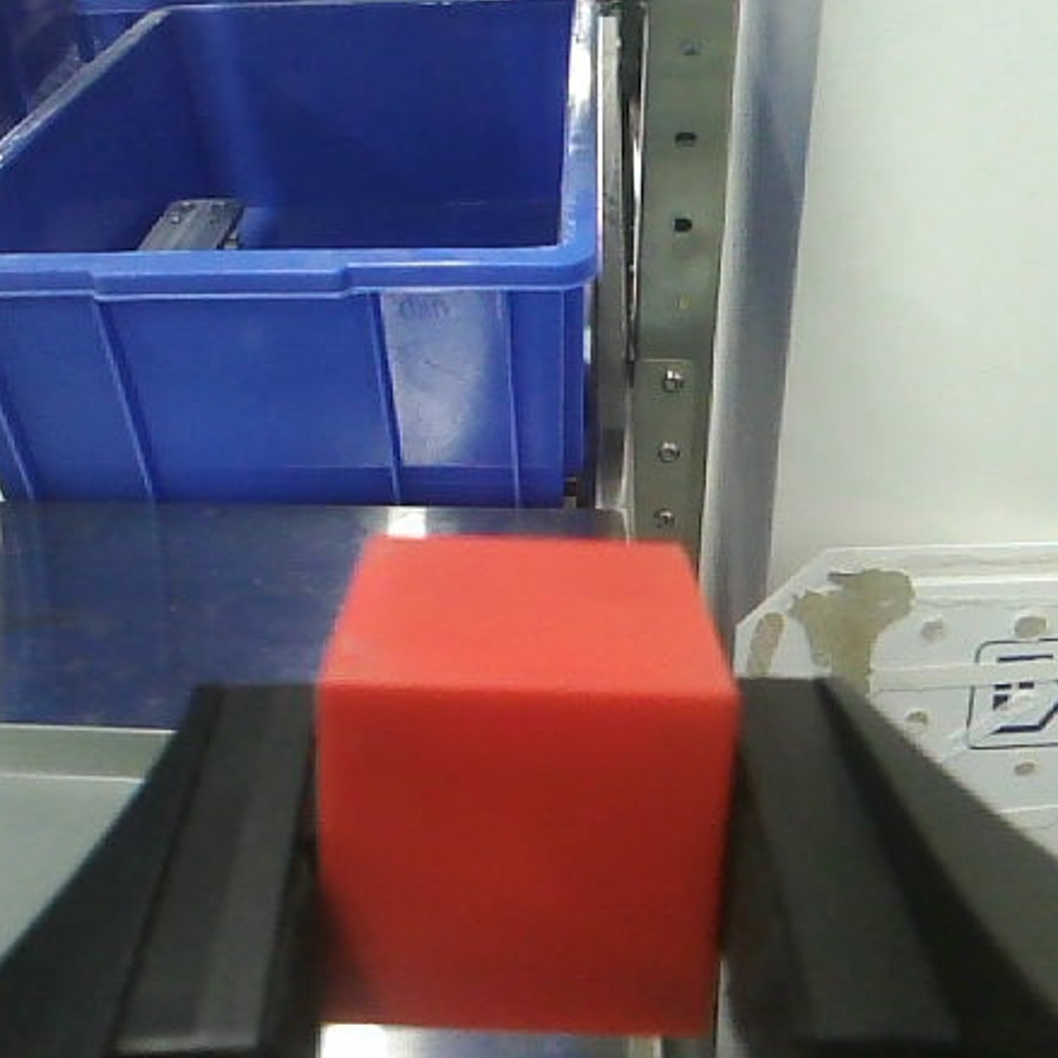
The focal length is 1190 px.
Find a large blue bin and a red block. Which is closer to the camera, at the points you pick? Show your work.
Large blue bin: pixel (381, 353), depth ≈ 57.5 cm
Red block: pixel (526, 721), depth ≈ 8.8 cm
Compare the depths: 8.8 < 57.5
Answer: red block
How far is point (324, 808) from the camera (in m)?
0.092
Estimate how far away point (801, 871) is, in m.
0.101
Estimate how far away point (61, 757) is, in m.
0.444
